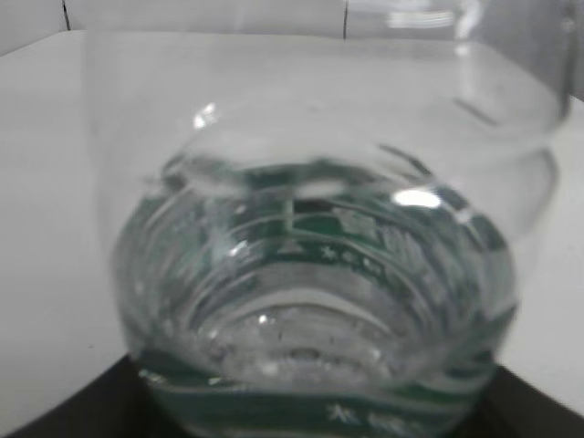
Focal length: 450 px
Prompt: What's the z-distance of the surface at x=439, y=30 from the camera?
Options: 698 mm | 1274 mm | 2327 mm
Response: 698 mm

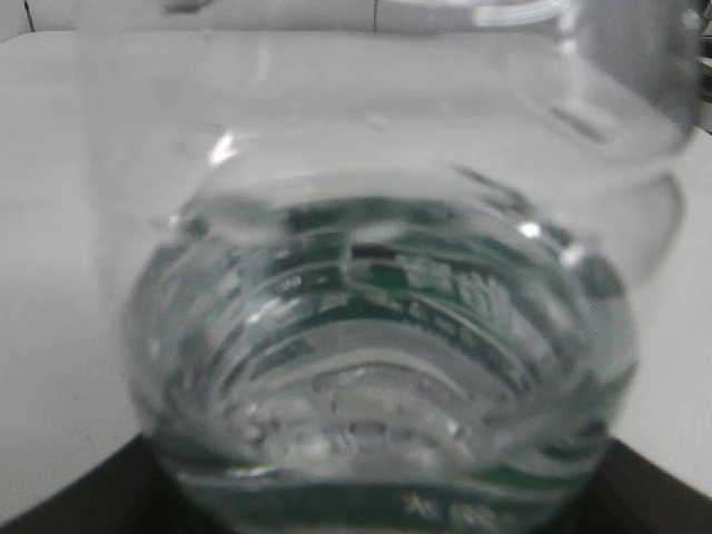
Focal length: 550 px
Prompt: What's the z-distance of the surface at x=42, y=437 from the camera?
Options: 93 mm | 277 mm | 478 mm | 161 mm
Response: 161 mm

